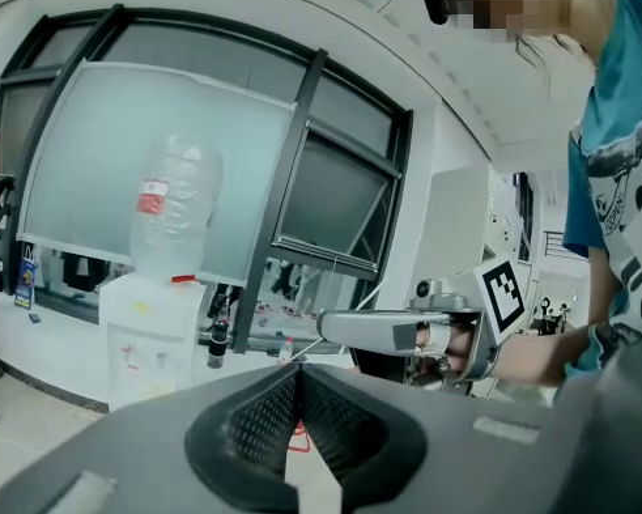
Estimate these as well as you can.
Operator: How far does the spot at 409,348 sit from the spot at 425,364 in mm? No need to be exact.
Robot: It comes to 60 mm.
Operator: how far away is the dispenser from the camera in this shot
(in mm) No need to be exact.
Robot: Around 406 mm.
